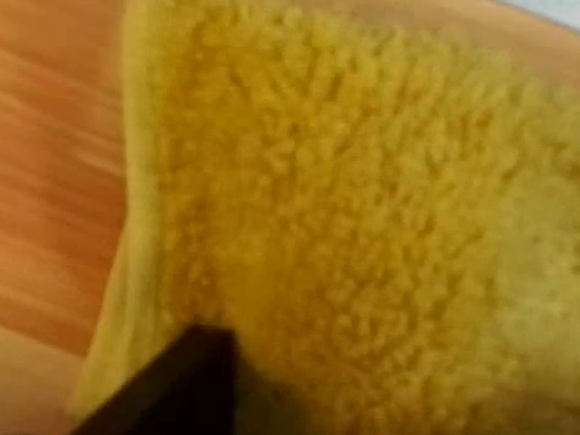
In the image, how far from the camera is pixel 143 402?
0.377ft

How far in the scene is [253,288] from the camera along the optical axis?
0.438 feet

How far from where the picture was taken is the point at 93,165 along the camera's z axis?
0.15m

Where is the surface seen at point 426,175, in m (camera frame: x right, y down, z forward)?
(0.019, -0.006, 0.126)

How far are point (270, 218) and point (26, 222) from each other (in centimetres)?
4.4

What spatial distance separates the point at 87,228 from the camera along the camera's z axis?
148mm

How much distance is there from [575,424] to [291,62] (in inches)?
2.60

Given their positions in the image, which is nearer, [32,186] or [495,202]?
[495,202]

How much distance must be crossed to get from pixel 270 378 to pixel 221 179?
30 mm

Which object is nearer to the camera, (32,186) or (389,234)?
(389,234)

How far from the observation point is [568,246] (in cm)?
12.7

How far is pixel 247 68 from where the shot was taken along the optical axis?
0.13 meters

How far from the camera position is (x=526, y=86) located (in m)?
0.13

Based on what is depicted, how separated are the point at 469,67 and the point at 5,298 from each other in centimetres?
8.3

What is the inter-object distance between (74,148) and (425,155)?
0.187 feet

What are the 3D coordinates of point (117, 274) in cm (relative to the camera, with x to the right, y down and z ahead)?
(-2.7, 0.9, 14.0)

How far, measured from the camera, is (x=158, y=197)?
0.442 ft

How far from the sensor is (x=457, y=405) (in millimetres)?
130

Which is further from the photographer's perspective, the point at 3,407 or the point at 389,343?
the point at 3,407

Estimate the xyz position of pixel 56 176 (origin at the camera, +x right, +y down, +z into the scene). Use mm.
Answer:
(-38, -7, 147)
